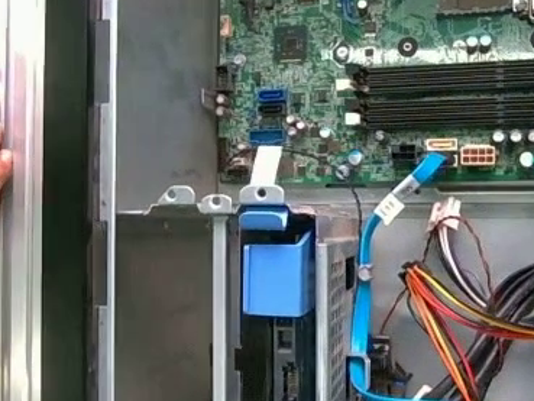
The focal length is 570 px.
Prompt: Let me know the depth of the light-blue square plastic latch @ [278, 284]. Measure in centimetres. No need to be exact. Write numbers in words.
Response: Twenty-one centimetres.

